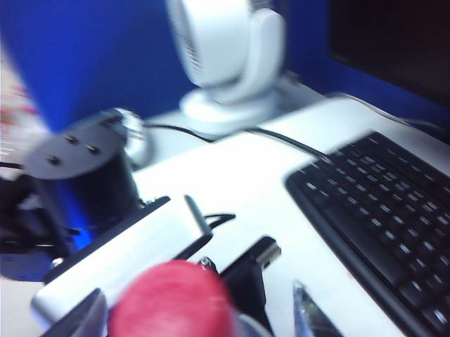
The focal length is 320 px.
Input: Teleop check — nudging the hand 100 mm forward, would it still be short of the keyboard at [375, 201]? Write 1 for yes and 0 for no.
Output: 1
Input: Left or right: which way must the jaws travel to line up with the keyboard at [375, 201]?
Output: right
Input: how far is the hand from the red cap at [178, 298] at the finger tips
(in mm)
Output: 11
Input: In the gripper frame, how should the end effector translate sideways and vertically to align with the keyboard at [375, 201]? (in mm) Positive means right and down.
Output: [169, 139]
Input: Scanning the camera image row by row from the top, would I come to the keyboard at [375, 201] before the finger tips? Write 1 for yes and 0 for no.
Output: 1
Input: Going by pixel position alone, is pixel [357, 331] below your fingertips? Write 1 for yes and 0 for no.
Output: 1
